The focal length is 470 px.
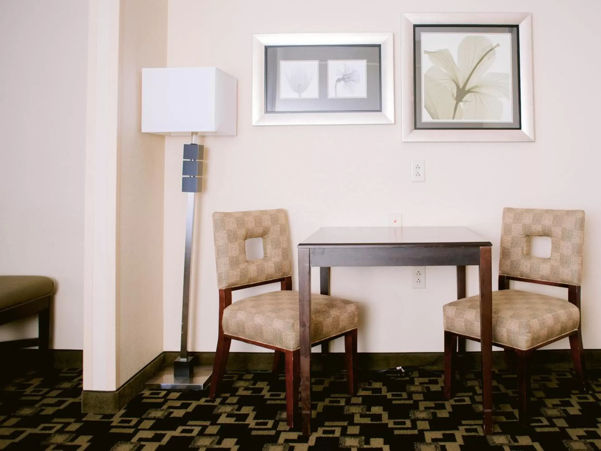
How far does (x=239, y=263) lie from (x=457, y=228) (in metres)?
1.21

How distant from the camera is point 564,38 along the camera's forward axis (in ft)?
8.95

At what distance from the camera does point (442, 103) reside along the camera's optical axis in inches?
108

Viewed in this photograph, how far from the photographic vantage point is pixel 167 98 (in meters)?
2.38

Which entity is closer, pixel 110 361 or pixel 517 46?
pixel 110 361

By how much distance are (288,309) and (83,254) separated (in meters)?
1.39

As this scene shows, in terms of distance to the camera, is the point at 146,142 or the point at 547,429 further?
the point at 146,142

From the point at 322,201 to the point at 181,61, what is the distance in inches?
46.8

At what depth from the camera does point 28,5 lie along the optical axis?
8.95 ft

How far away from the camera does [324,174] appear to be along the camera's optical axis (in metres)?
2.79

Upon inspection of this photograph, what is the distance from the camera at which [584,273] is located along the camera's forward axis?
9.00 feet

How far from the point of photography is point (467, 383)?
2.50m

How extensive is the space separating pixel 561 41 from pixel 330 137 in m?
1.44

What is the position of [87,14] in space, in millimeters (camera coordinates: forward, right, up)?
(2755, -1253, 1239)

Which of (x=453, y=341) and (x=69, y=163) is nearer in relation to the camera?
(x=453, y=341)

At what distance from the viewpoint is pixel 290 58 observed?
278 cm

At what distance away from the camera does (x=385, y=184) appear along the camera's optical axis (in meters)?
2.77

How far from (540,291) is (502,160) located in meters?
0.79

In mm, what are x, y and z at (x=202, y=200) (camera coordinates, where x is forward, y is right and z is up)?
(2818, -591, 147)

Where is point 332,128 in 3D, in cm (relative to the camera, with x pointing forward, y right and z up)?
(278, 19, 57)

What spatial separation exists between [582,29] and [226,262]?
241 centimetres
